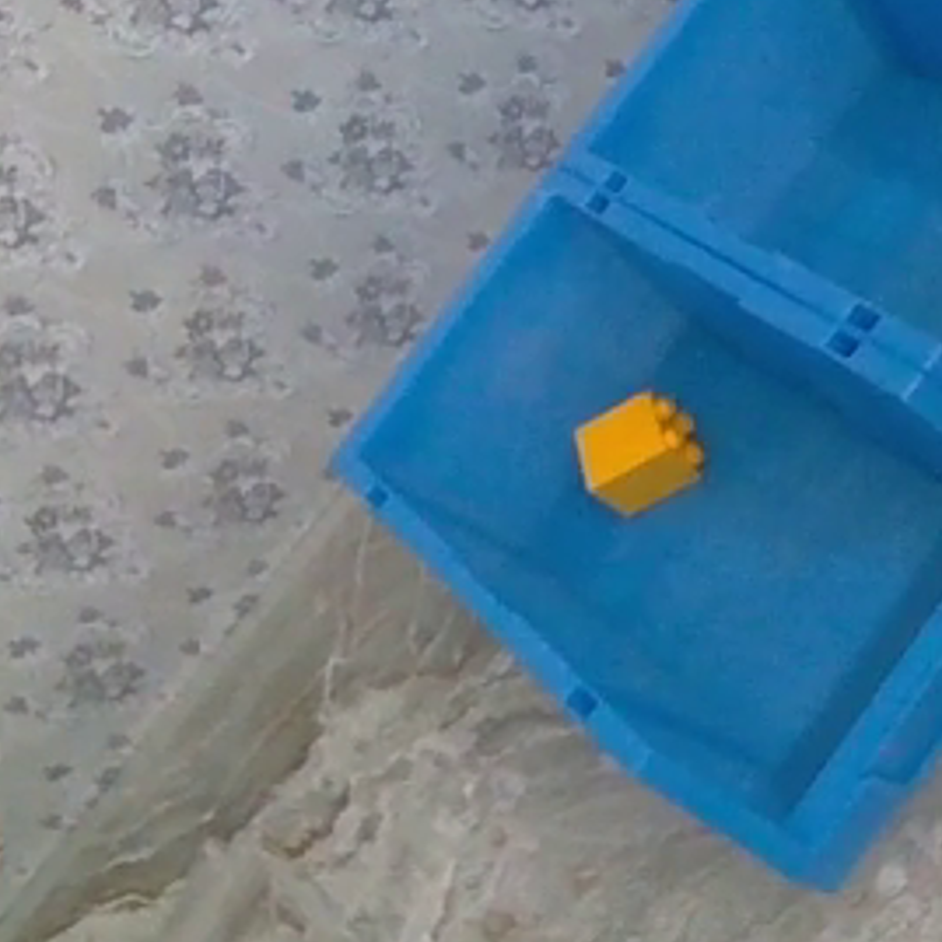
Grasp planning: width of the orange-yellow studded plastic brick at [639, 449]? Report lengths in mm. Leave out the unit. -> 52
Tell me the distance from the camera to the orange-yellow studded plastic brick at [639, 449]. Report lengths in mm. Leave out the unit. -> 572
